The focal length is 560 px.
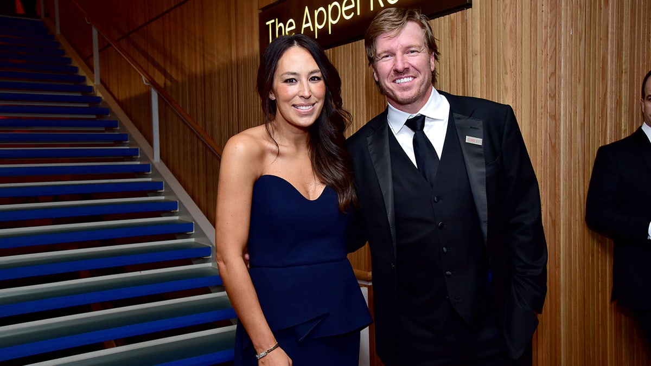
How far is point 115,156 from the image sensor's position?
5.60 m

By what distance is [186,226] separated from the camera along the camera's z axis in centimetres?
471

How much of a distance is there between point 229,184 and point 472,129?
0.80 metres

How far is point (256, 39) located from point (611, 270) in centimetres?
318

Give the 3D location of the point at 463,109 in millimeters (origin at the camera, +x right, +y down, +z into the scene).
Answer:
(458, -246, 1860)

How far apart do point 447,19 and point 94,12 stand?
24.4 ft

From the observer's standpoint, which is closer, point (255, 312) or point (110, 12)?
point (255, 312)

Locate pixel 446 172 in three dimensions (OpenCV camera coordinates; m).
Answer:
(0.39, -0.03, 1.80)

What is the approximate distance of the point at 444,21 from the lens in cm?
296

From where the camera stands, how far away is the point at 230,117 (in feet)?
17.1

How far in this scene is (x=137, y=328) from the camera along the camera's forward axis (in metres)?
3.45

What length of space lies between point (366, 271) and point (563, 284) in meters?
1.07

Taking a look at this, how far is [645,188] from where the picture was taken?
2662mm

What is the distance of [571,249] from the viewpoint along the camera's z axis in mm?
2691

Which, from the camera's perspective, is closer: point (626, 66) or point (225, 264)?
point (225, 264)

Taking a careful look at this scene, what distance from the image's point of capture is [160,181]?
5.19 meters

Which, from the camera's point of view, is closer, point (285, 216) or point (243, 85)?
point (285, 216)

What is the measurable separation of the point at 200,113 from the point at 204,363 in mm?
3073

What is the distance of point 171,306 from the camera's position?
390cm

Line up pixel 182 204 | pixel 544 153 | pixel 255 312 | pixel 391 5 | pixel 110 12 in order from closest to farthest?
pixel 255 312, pixel 544 153, pixel 391 5, pixel 182 204, pixel 110 12

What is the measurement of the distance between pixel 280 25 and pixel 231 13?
3.52 feet

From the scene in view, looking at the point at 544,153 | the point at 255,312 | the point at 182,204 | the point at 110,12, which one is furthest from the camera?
the point at 110,12

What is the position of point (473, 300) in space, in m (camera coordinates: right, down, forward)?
(0.47, 0.37, 1.78)
